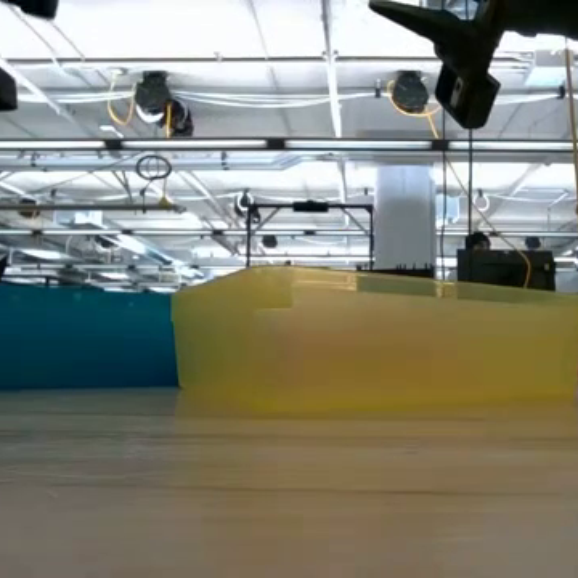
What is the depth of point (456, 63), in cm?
35.0
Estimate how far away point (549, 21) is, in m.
0.339
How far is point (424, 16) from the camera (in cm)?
32.0
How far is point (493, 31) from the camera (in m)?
0.343
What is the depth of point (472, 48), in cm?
33.1
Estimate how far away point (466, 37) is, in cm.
32.7
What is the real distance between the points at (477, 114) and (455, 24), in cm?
6.2
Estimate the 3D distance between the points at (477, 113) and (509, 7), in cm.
6.9
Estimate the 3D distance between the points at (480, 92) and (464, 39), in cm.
3.8
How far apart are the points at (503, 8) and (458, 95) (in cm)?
6.4
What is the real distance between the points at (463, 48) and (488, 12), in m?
0.037
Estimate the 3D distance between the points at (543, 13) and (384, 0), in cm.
10.2
